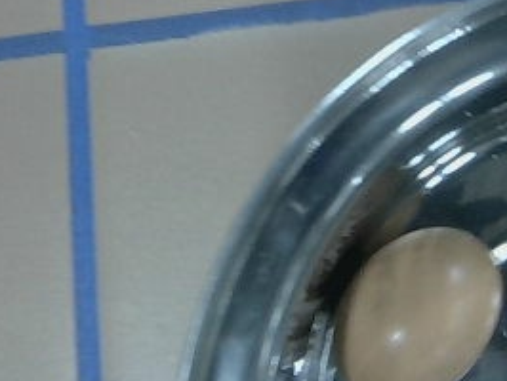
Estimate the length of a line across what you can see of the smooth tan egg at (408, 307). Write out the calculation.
True span ≈ 4.6 cm
Opposite edges: (365, 264), (469, 368)
Span in the image = √((469 − 365)² + (368 − 264)²) = 147 px
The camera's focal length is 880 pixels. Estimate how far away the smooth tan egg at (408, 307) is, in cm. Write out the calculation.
Distance from the camera = focal length × true span ÷ span in the image = 880 × 4.6 ÷ 147 = 27.5 cm
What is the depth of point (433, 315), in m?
0.27
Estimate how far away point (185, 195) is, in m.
0.38
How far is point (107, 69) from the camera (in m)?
0.40
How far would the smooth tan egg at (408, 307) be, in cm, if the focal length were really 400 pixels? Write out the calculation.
Distance from the camera = focal length × true span ÷ span in the image = 400 × 4.6 ÷ 147 = 12.5 cm
